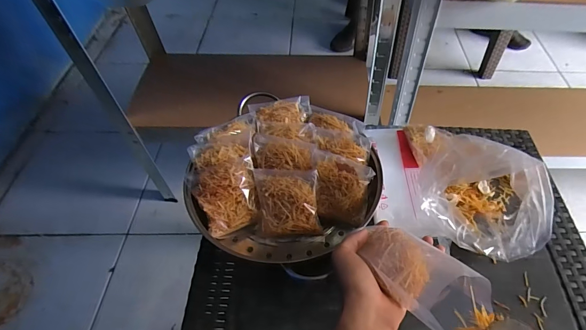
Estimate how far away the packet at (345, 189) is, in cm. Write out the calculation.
Opposite edges: (346, 158), (346, 227)
Physical span ≈ 9.5 cm
Span in pixels = 227 − 158 = 69 px
Focal length ≈ 340 px
Depth = focal length × physical span ÷ span in pixels = 340 × 9.5 ÷ 69 = 46.8 cm
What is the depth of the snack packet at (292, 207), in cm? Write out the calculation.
Opposite edges: (256, 202), (316, 202)
Physical span ≈ 8.2 cm
Span in pixels = 316 − 256 = 60 px
Depth = focal length × physical span ÷ span in pixels = 340 × 8.2 ÷ 60 = 46.5 cm
